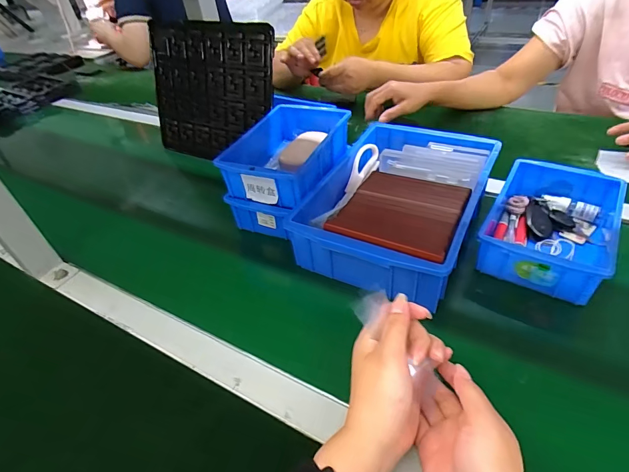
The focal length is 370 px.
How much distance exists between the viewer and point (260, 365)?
0.40 metres

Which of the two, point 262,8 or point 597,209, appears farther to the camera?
point 262,8

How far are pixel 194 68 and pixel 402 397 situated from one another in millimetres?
716

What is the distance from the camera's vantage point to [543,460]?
0.38m

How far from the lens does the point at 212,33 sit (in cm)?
69.0

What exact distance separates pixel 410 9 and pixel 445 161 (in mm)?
610

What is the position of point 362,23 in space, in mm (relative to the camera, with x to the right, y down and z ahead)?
(144, -634, 1110)

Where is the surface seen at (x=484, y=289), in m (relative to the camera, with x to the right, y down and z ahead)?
(0.212, 0.067, 0.464)

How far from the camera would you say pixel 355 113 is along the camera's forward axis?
879mm

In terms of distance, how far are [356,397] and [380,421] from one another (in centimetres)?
2.8

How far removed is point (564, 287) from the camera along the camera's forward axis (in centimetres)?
42.0

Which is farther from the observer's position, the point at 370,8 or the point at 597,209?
the point at 370,8

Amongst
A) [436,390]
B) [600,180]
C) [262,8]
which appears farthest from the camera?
[262,8]

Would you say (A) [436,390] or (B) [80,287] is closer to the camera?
(A) [436,390]

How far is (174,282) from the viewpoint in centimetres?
58.5

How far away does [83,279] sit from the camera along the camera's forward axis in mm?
523

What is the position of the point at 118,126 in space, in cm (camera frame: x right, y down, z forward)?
(-106.0, -59.4, 202.1)

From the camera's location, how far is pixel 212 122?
755 millimetres

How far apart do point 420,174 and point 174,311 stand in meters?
0.43

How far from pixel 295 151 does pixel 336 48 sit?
0.61 m

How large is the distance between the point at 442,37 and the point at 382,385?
904 millimetres

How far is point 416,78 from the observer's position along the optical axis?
0.87 metres

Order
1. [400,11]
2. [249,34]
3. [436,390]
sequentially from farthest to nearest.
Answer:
1. [400,11]
2. [249,34]
3. [436,390]
